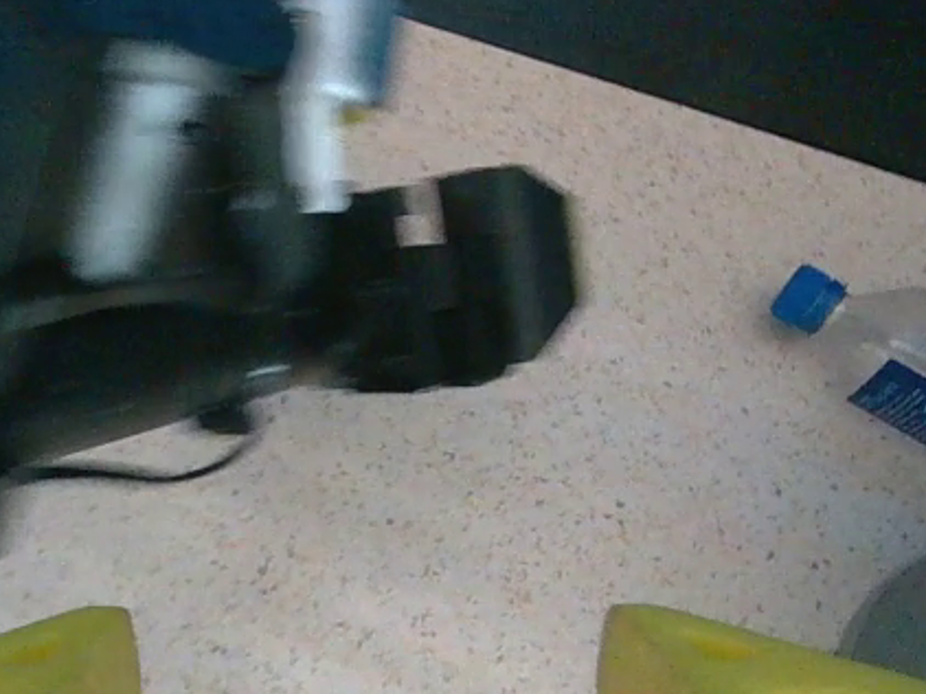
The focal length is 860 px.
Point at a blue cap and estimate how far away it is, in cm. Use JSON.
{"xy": [812, 293], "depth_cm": 41.6}
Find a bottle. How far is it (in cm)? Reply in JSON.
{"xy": [918, 363], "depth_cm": 38.6}
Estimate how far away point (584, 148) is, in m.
0.503
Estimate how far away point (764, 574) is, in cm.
39.5
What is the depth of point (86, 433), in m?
0.197
